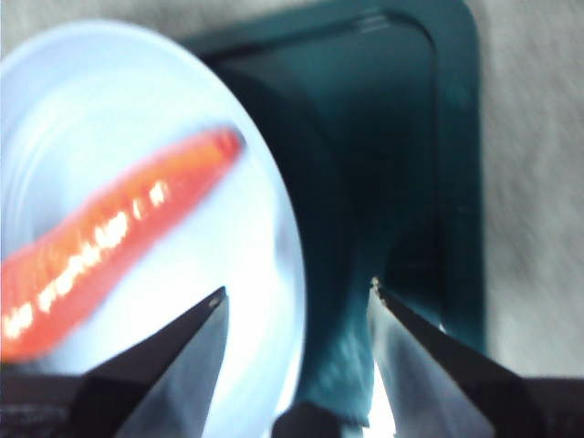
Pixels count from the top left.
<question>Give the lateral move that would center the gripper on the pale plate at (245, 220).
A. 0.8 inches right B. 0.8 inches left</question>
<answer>B.</answer>
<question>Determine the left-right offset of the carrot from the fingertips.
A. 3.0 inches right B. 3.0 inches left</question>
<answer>B.</answer>
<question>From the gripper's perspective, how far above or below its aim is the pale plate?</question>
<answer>0.6 inches up</answer>
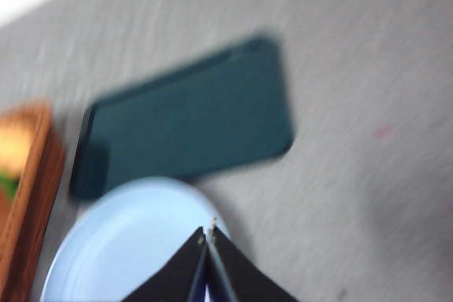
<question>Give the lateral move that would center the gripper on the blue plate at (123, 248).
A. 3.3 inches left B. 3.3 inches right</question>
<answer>A.</answer>
